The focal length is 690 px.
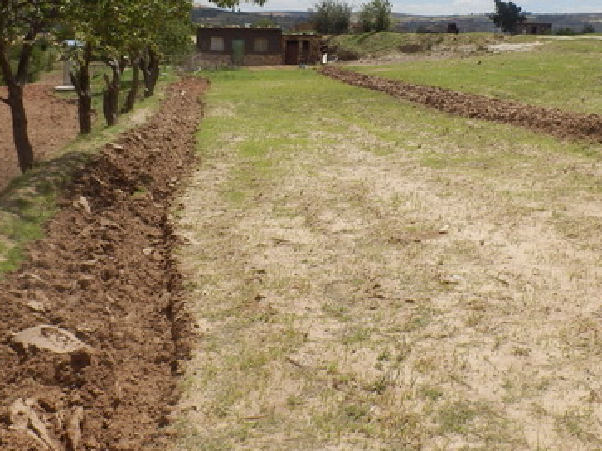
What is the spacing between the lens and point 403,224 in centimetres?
1297

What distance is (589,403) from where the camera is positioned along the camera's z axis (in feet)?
22.6

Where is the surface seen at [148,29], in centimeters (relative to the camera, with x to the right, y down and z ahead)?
(-418, -541, 1841)

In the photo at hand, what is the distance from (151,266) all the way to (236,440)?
5.50 m

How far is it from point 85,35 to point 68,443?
9.90 metres

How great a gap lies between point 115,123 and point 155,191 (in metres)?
9.42

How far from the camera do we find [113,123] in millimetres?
25071

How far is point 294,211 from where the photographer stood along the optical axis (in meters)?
14.4

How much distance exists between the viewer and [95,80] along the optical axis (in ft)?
153

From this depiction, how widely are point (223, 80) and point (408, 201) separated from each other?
44316mm

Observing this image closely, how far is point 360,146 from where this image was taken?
870 inches

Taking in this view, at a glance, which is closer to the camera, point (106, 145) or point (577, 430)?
point (577, 430)

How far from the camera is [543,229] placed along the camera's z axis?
12.3 metres

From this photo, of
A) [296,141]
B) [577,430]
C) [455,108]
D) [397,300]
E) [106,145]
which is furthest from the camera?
[455,108]

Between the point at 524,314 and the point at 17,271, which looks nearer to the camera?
the point at 524,314

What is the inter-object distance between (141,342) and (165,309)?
1.09 meters

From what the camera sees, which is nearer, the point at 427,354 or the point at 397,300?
the point at 427,354

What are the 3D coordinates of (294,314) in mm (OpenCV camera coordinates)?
(-76, 1122, 9269)

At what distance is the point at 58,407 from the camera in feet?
23.5

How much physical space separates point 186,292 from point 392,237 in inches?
152

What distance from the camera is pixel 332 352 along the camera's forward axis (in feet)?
27.0

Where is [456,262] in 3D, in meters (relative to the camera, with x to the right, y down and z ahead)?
(2.45, 0.55, 10.85)

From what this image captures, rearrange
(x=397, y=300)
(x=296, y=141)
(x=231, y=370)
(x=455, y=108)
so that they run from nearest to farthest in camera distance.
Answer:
(x=231, y=370), (x=397, y=300), (x=296, y=141), (x=455, y=108)
